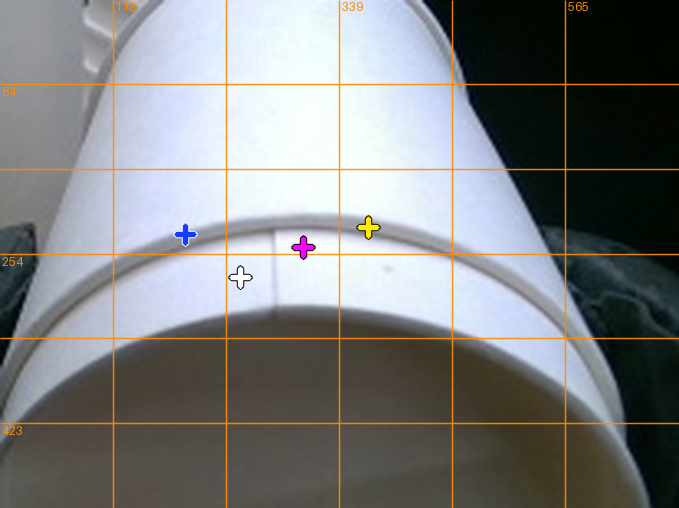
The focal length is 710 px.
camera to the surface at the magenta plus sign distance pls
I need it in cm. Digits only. 6.4
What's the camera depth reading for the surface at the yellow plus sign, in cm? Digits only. 6.6
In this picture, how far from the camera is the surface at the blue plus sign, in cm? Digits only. 6.6
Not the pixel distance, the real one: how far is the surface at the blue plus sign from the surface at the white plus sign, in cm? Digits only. 0.8
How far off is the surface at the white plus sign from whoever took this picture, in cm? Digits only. 6.1
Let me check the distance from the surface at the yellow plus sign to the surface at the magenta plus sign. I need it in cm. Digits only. 0.7
